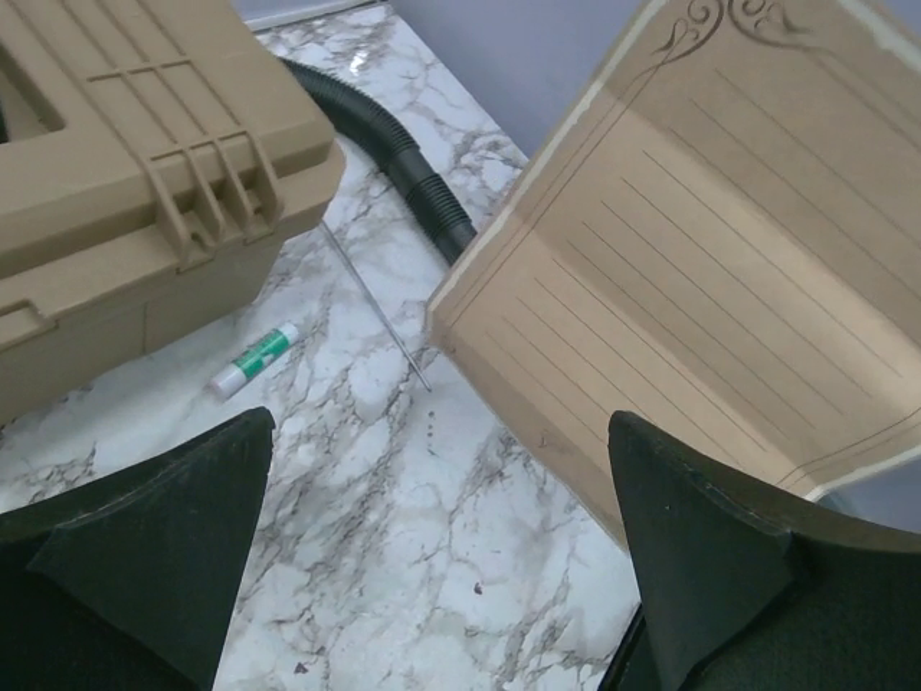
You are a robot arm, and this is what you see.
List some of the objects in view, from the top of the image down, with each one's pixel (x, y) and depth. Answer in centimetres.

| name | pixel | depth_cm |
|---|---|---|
| black corrugated hose | [351, 113] | 58.7 |
| beige plastic case | [159, 163] | 25.5 |
| beige lined paper | [718, 244] | 21.4 |
| green and white tube | [229, 380] | 44.6 |

